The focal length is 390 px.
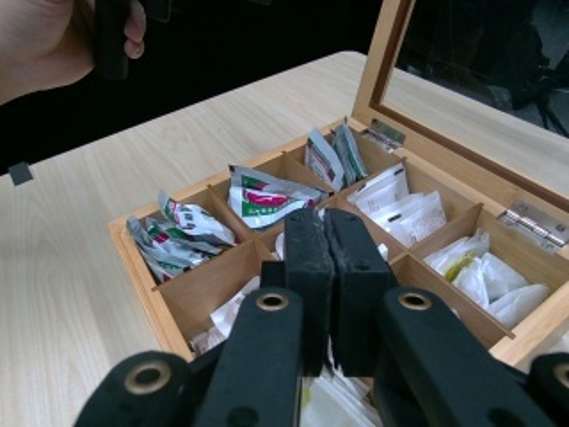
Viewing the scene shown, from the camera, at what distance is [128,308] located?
0.31 meters

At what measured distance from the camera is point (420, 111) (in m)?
0.31

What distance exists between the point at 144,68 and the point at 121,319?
905 millimetres

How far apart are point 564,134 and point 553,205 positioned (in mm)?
44

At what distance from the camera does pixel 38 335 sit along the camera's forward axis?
302 mm

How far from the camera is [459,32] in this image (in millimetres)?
275

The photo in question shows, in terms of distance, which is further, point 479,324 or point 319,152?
point 319,152

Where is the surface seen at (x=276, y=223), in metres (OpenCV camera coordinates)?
(-0.005, 0.007, 0.272)

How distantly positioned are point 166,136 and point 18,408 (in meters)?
0.34

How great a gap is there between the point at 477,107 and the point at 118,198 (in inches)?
13.93

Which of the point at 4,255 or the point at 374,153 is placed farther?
the point at 4,255

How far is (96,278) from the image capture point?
0.34m

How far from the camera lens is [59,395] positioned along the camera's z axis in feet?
0.87

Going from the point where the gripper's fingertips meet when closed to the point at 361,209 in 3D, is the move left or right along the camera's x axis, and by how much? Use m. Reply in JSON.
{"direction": "right", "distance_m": 0.049}

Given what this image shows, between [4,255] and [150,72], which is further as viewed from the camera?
[150,72]

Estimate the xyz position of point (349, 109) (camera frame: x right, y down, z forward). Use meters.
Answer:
(0.087, -0.138, 0.513)

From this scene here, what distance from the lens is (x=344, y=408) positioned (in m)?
0.19

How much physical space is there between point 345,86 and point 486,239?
367 mm

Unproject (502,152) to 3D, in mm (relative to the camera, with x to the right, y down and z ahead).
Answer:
(149, -42, 263)

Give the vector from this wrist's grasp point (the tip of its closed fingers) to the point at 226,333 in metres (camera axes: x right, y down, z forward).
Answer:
(-0.047, 0.073, 0.142)

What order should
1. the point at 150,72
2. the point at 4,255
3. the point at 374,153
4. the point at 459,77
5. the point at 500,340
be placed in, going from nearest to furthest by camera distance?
the point at 500,340 < the point at 459,77 < the point at 374,153 < the point at 4,255 < the point at 150,72

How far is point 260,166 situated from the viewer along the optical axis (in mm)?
316

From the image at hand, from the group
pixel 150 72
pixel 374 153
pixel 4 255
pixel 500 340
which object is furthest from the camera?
pixel 150 72

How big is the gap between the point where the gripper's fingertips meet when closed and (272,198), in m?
0.18

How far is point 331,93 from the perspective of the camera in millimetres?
551

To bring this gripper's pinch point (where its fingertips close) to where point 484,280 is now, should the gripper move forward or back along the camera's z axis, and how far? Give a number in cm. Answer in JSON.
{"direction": "forward", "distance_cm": 11.1}

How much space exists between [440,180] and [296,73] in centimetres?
39.0
